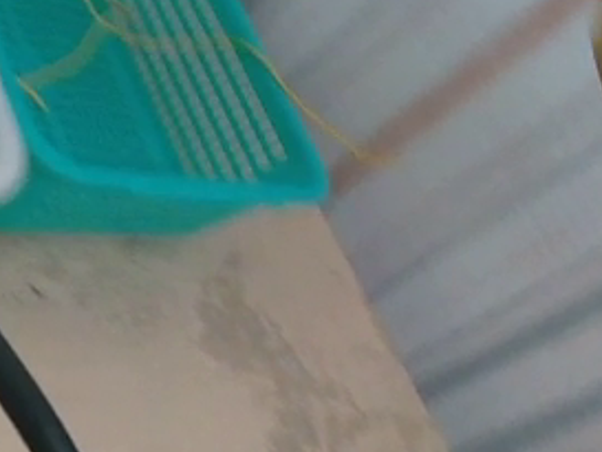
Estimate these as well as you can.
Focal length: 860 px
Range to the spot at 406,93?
85.7cm.
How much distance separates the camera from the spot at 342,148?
89.3cm.
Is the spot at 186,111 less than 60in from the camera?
Yes.
